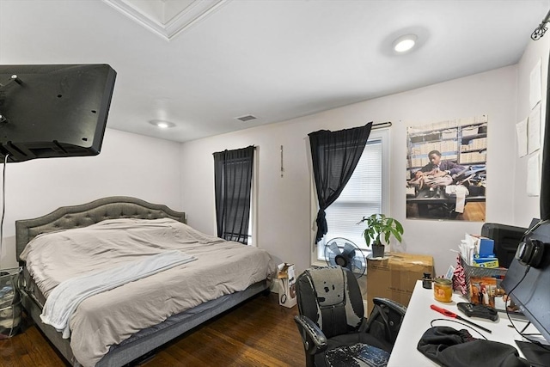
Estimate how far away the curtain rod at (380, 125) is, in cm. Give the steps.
Edges: (371, 126), (392, 124)
Actual span across the view ≈ 22.5 cm
Span in the image = √((392 − 371)² + (126 − 124)²) = 21 px
Focal length ≈ 240 px
Distance from the camera = focal length × actual span / span in the image = 240 × 22.5 / 21 = 257.1 cm
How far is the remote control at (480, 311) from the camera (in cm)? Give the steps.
Edges: (457, 307), (498, 314)
Actual span across the view ≈ 22.0 cm
Span in the image = √((498 − 457)² + (314 − 307)²) = 42 px
Distance from the camera = focal length × actual span / span in the image = 240 × 22.0 / 42 = 125.7 cm
